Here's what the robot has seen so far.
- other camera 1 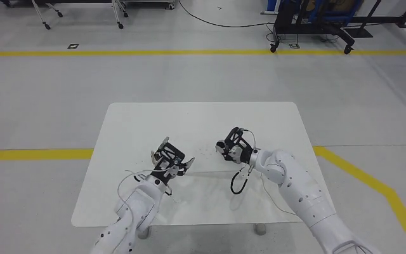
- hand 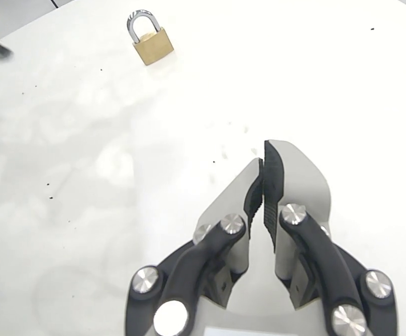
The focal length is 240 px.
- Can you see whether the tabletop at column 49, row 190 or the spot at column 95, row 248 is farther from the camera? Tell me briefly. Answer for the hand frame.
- the tabletop at column 49, row 190
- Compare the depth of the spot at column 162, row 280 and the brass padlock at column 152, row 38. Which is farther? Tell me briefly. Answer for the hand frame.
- My answer is the brass padlock at column 152, row 38.
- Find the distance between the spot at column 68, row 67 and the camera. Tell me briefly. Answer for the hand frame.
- It's 40.0 centimeters away.
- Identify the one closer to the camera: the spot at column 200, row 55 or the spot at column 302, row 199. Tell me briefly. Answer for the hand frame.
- The spot at column 302, row 199 sits closer.
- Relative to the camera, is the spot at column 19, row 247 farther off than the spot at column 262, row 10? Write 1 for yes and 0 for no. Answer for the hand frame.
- 0
